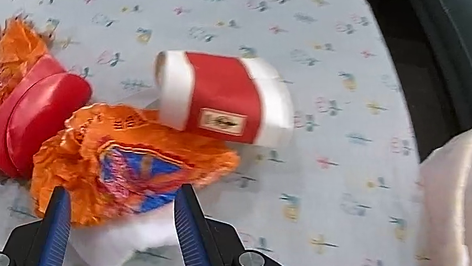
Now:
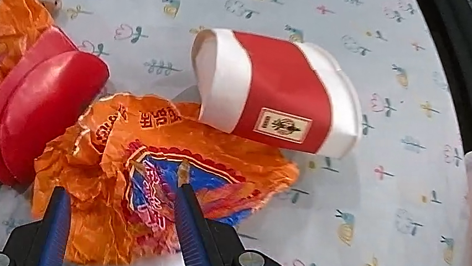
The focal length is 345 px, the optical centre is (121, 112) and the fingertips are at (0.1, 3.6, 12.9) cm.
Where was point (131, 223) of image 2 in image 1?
[102, 193]
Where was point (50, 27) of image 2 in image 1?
[44, 54]
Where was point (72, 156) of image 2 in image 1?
[59, 147]
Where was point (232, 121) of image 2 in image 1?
[181, 120]
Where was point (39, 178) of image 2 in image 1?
[36, 168]
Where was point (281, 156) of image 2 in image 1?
[225, 147]
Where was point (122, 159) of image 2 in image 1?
[95, 148]
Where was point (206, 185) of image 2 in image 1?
[164, 171]
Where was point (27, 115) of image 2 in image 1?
[28, 123]
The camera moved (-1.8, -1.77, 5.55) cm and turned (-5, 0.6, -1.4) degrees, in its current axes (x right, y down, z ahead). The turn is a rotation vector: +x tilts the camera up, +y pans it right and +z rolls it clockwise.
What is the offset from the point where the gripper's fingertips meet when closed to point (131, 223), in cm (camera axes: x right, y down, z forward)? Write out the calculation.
Match in image 1: (102, 193)
Lens distortion: small
Without the rotation = (102, 193) rotated by (5, -0.6, 1.4) degrees = (97, 161)
Shift in y = 161 - 223 = -62 px
Pixels from centre = 161 - 112 = 49 px
Depth = (focal length × move down - pixels from centre × move ahead) / shift = (345 × (-1.77) - 49 × 5.55) / (-62) = (-610.65 - 271.95) / (-62) = -882.6 / (-62) = 14.2 cm
Right of the camera ≈ 0.5 cm
Down from the camera ≈ 4.7 cm
Offset = (right, down, depth) - fingertips = (0.5, 4.7, 14.2) - (0.1, 3.6, 12.9) = (0.4, 1.1, 1.3) cm
Is that point where the fingertips would close? maybe
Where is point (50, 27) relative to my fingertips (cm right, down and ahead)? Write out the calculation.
Match in image 1: (44, 54)
Lens distortion: small
Without the rotation = (44, 54) rotated by (5, -0.6, 1.4) degrees = (41, 20)
Shift in x = 41 - 50 = -9 px, too small to triangulate
Depth ≈ 19.5 cm
Right of the camera ≈ -4.2 cm
Down from the camera ≈ -5.0 cm
Offset = (right, down, depth) - fingertips = (-4.2, -5.0, 19.5) - (0.1, 3.6, 12.9) = (-4.3, -8.6, 6.6) cm
Is that point where the fingertips would close? no
